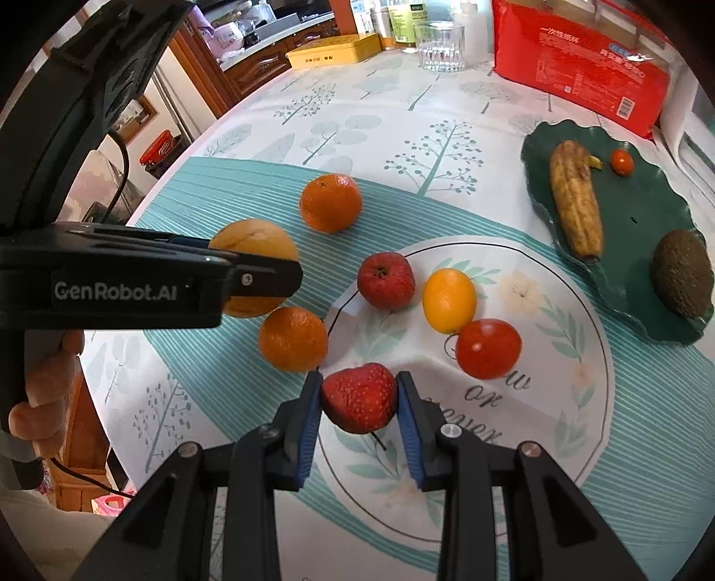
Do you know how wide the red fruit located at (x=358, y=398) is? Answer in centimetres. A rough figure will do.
I'd put it at 3 centimetres.
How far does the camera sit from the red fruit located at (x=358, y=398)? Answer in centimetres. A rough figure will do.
Around 10 centimetres.
